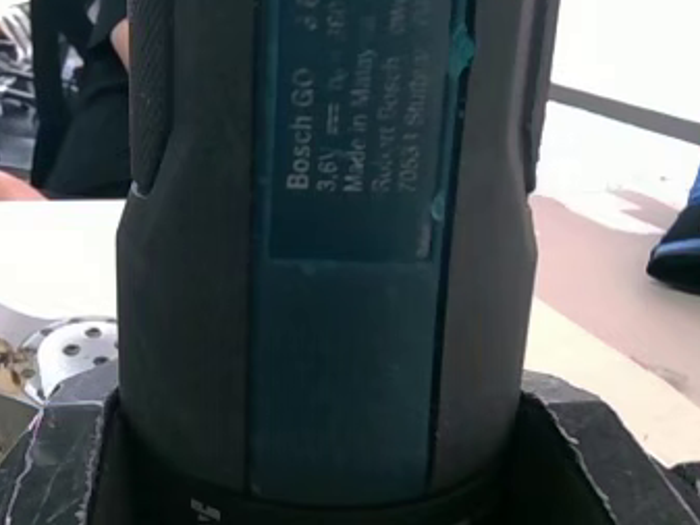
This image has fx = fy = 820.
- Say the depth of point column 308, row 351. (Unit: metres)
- 0.065 metres from the camera.
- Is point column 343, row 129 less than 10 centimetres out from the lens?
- yes
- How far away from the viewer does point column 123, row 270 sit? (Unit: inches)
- It's 2.8 inches away.
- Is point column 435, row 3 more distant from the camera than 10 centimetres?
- no
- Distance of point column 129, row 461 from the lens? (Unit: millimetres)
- About 75 millimetres.
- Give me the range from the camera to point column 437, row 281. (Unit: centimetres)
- About 6.5 centimetres.
